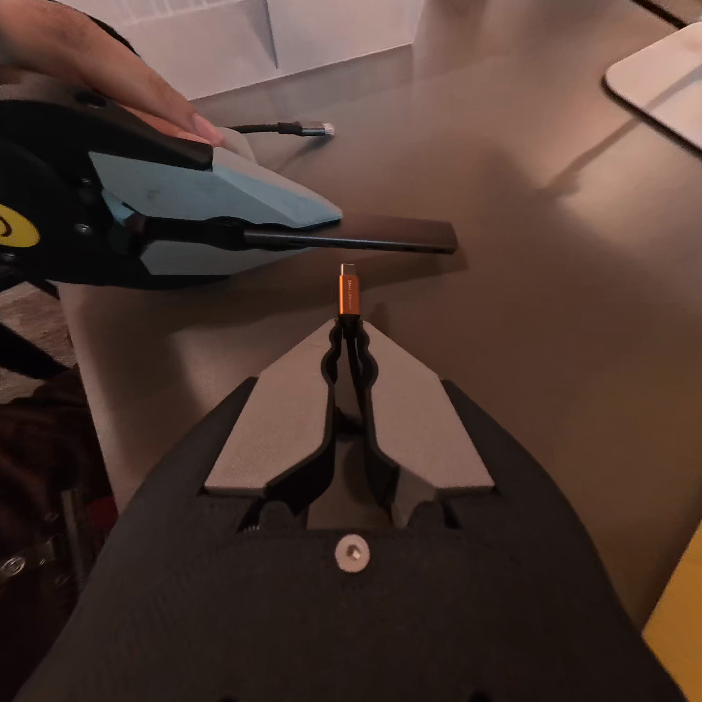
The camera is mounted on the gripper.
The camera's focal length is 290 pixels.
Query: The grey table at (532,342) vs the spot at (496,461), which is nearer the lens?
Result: spot at (496,461)
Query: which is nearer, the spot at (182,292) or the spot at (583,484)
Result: spot at (583,484)
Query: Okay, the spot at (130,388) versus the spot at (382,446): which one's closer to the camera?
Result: spot at (382,446)
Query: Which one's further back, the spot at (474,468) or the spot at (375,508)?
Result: spot at (375,508)
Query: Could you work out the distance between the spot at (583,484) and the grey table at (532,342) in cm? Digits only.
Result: 7.8
